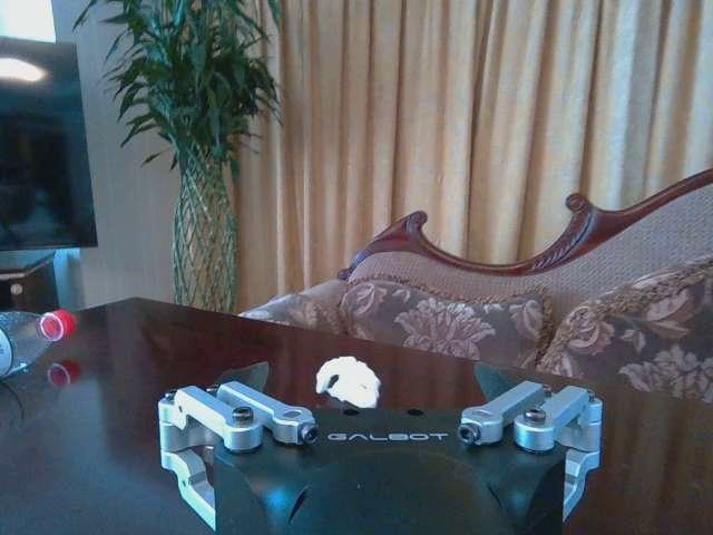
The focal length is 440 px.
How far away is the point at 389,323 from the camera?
4.854 feet

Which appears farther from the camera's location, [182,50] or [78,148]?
[78,148]

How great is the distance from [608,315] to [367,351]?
987mm

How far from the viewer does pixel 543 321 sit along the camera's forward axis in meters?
1.359

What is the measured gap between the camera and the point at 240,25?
1999 millimetres

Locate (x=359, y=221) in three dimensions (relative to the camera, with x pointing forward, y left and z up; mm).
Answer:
(2424, -44, 273)

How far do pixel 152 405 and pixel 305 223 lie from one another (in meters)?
2.164

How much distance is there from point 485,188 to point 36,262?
7.625 ft

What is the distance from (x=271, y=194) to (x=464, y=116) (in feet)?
3.913

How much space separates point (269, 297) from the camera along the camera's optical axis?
2.722 m

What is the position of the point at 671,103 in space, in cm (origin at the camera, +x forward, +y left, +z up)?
(172.6, -127.8, 66.9)

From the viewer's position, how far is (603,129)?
5.926 ft

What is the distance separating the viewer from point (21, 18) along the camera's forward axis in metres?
2.231

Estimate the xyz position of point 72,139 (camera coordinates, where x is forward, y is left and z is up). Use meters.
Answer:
(2.112, 1.361, 0.638)

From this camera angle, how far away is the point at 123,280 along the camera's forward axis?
8.519 ft

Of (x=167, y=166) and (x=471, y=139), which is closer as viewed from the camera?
(x=471, y=139)

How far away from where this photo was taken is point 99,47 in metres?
2.348

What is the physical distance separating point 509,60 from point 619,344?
4.574 feet

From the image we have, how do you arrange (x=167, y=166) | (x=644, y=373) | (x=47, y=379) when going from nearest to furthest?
(x=47, y=379) → (x=644, y=373) → (x=167, y=166)

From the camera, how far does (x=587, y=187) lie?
186.5 cm

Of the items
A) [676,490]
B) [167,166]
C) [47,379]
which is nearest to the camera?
[676,490]

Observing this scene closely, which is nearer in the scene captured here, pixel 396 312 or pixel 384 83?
pixel 396 312

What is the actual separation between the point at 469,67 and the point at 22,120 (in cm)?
206.2
